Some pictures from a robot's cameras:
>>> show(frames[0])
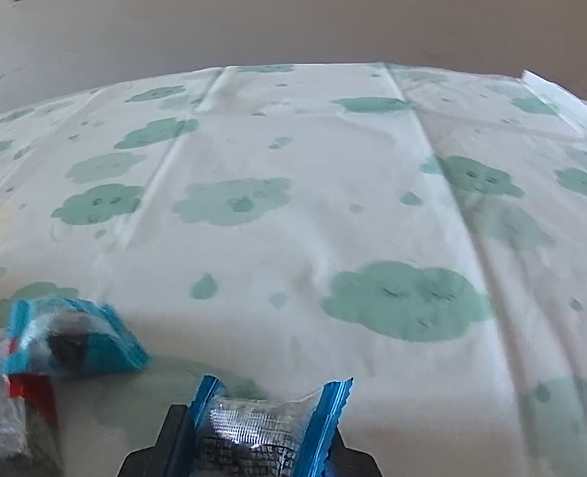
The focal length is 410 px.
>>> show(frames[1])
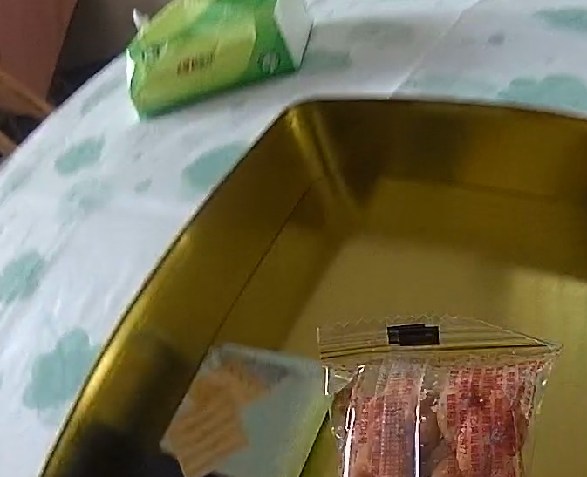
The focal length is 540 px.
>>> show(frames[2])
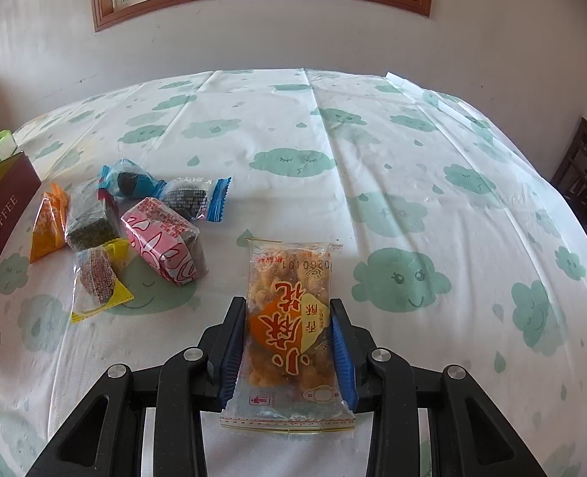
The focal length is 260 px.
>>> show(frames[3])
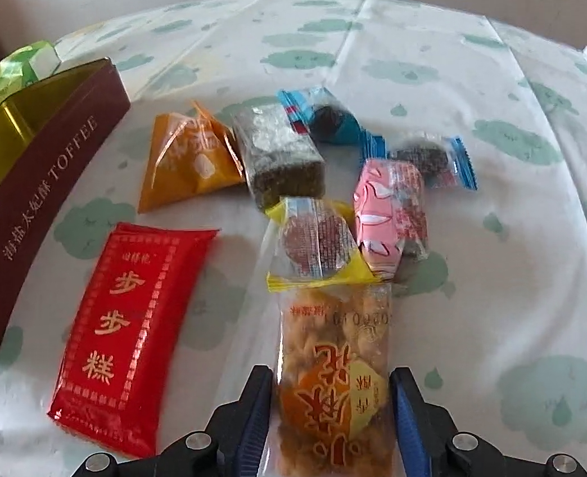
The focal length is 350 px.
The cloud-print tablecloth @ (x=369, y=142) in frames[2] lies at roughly 0.246 m from the camera.
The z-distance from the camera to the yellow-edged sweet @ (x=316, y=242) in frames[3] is 0.134 m.
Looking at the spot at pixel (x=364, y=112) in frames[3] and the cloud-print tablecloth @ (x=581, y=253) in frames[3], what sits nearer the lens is the cloud-print tablecloth @ (x=581, y=253) in frames[3].
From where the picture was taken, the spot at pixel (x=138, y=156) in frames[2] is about 0.222 m away.
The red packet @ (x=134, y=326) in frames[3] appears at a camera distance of 0.130 m.
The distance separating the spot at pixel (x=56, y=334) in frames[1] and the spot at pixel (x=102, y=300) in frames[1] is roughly 0.034 m.
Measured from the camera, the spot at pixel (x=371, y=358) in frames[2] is 0.075 m away.
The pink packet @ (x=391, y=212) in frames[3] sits 0.128 m from the camera.
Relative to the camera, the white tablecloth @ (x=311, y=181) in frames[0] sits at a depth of 0.236 m.
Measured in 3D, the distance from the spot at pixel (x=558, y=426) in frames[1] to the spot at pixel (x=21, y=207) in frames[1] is 0.427 m.
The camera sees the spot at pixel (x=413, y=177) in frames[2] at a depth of 0.212 m.
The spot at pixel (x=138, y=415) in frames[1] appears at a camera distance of 0.186 m.
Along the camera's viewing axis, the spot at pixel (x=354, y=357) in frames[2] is 0.077 m out.
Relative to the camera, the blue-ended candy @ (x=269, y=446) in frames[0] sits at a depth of 0.094 m.
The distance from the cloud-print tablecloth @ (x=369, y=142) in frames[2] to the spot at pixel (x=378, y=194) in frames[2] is 0.083 m.
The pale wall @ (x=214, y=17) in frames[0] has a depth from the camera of 0.968 m.
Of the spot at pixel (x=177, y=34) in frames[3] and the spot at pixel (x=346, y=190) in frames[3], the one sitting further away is the spot at pixel (x=177, y=34) in frames[3].
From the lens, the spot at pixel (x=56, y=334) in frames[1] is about 0.282 m away.
